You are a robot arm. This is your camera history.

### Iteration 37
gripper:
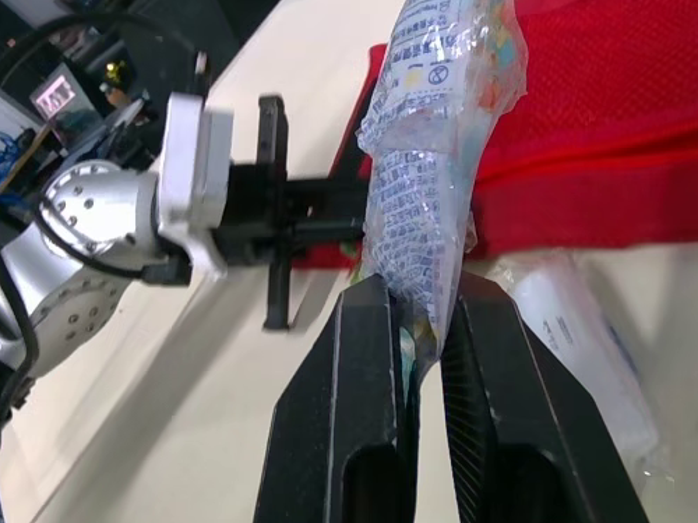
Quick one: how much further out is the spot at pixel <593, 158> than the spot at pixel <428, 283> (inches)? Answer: The gap is 6 in.

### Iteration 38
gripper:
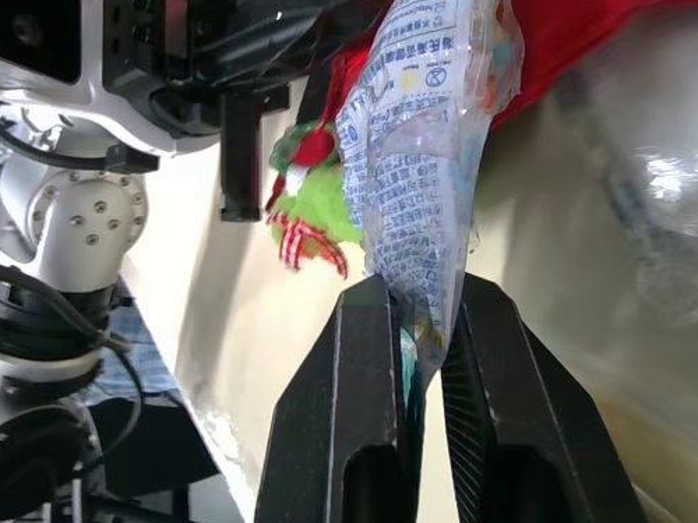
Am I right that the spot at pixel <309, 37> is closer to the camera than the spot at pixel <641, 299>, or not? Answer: no

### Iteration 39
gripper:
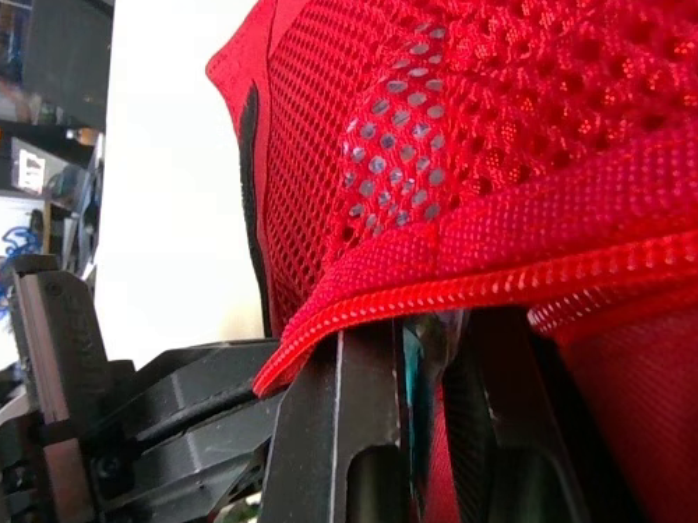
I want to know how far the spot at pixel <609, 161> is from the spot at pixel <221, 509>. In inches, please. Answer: I get 4 in.
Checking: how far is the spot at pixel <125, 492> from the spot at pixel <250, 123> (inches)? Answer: The distance is about 5 in.
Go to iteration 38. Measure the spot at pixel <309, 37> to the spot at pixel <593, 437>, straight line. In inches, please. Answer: 5 in

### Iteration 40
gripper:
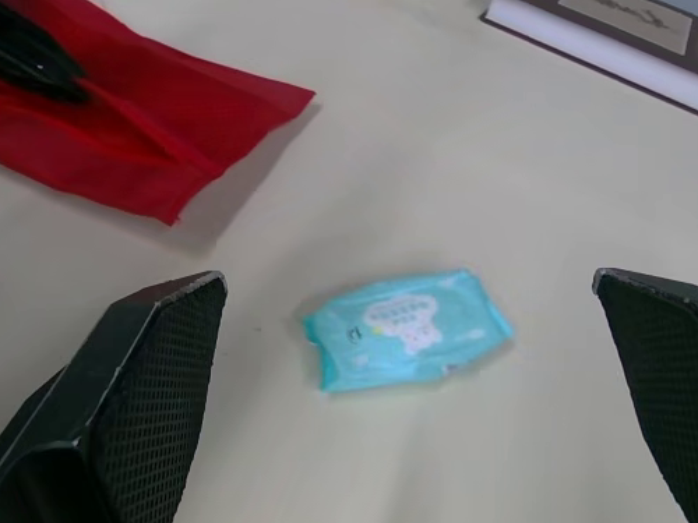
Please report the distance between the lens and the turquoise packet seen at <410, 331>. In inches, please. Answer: Approximately 10 in.
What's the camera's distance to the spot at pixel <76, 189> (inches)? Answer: 12 in from the camera.
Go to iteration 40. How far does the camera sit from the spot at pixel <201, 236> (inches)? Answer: Roughly 12 in from the viewpoint.
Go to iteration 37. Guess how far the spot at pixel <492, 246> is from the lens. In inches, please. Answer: The camera is 10 in from the spot at pixel <492, 246>.
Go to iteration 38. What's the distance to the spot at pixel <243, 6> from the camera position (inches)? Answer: The depth is 6 in.
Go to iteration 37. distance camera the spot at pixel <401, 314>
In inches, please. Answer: It's 3 in away.
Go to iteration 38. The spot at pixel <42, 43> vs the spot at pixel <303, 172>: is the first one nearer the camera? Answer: yes
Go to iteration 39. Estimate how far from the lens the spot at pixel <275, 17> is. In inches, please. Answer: Close to 7 in.
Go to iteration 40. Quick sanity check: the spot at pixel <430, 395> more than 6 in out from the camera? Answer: yes
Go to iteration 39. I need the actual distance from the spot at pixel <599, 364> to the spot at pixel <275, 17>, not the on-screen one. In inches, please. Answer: approx 6 in
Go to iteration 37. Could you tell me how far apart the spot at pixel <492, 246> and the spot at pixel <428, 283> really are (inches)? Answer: 7 in or so.
